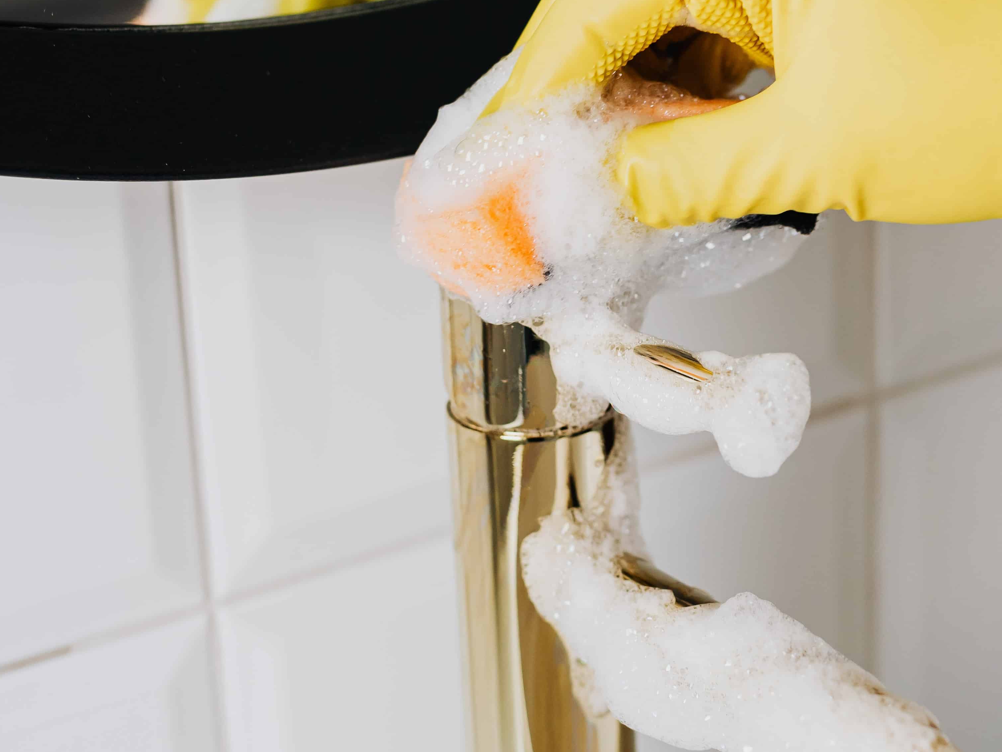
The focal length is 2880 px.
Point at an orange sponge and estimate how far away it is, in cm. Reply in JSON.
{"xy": [504, 212], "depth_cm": 74.9}
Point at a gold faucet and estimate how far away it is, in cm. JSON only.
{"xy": [526, 673], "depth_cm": 81.1}
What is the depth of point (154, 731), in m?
0.888
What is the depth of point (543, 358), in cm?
77.1
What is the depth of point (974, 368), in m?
1.051
